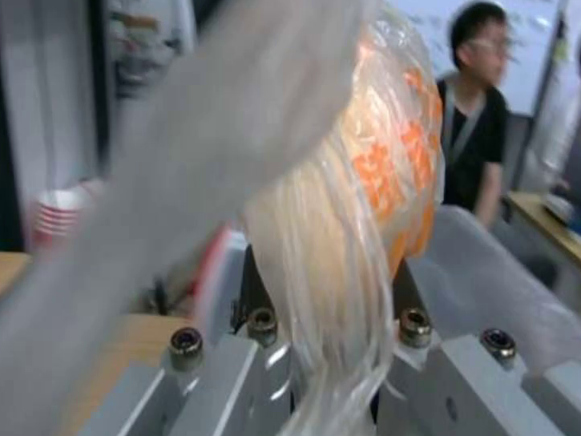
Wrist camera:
**Question:** is the spot at pixel (x=454, y=95) more distant from the lens than the spot at pixel (x=523, y=37)
**Answer:** No.

**Question:** Taking depth into account, what's the distance between the spot at pixel (x=15, y=31) and the spot at pixel (x=126, y=100) (millimetres)? Leave out the unit.
**Answer:** 791

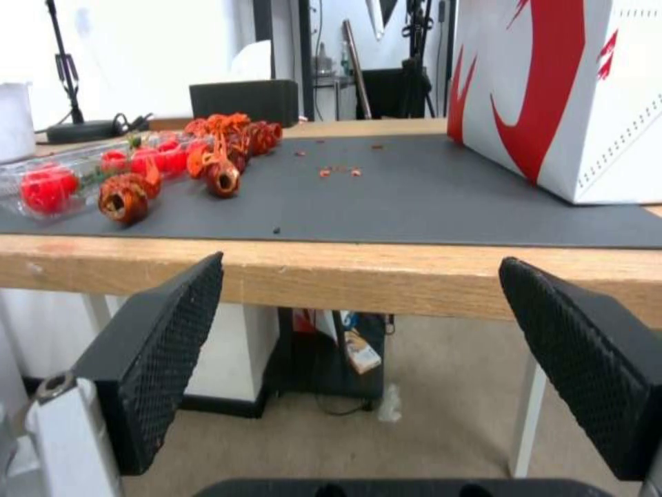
**Question:** is the spot at pixel (x=78, y=67) more distant from the lens than the spot at pixel (x=267, y=63)
**Answer:** Yes.

**Question:** Taking depth into account, what's the distance between the spot at pixel (x=267, y=63) and the spot at pixel (x=78, y=67) (millimetres)? Leave out the unit.
**Answer:** 557

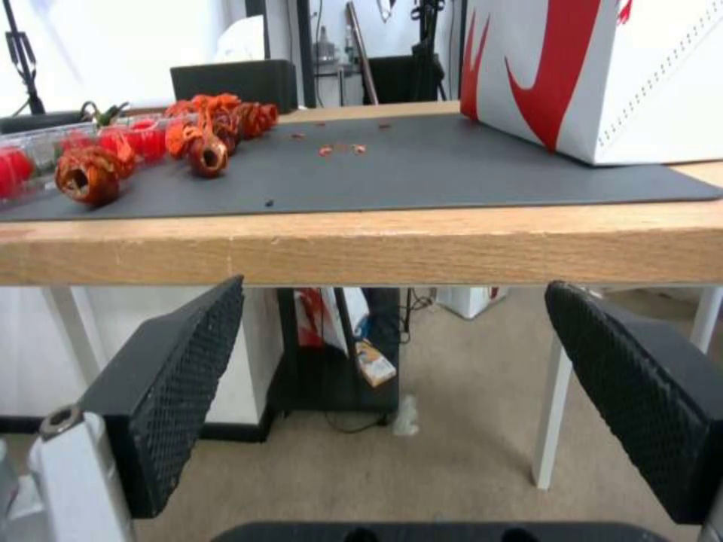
**Question:** is the spot at pixel (x=344, y=400) more distant from the lens than the spot at pixel (x=9, y=247)
**Answer:** Yes.

**Question:** Taking depth into account, what's the distance between the spot at pixel (x=9, y=247) and the spot at pixel (x=13, y=105) (millimetres)? Leave out the unit.
**Answer:** 975

